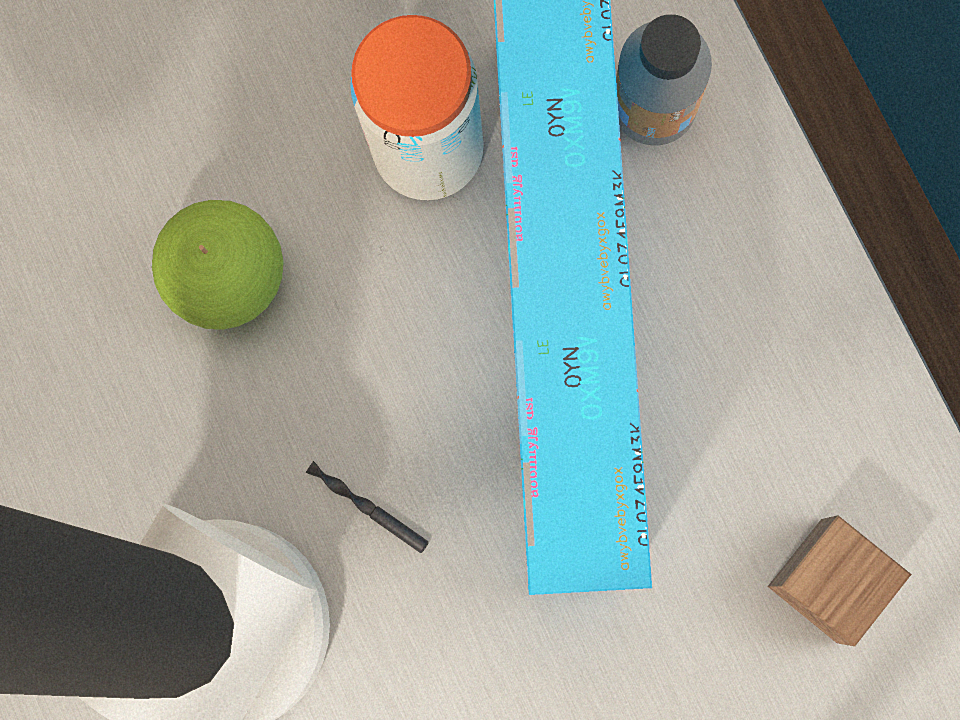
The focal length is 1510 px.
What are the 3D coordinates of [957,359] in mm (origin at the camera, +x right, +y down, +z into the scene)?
(477, -1, 1514)

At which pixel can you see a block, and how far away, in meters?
(839, 580), 0.772 meters

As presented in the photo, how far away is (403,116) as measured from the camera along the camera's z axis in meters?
0.727

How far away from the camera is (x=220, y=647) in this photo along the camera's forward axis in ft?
2.250

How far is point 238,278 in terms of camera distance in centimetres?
79.2

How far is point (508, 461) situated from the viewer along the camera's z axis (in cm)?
83.3

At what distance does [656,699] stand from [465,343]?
219 mm

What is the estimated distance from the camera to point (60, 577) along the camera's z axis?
530 millimetres

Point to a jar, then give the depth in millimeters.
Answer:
(418, 106), 728 millimeters

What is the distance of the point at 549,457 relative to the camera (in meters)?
0.653

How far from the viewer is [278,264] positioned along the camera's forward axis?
813 millimetres

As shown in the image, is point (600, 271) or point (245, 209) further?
point (245, 209)

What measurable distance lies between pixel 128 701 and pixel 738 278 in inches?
15.59

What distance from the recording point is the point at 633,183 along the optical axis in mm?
854

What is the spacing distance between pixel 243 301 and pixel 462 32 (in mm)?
207

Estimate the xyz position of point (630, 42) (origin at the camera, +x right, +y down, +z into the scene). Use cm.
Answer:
(7.8, -16.5, 78.9)

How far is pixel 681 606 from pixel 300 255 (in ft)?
0.941

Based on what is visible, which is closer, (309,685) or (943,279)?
(309,685)
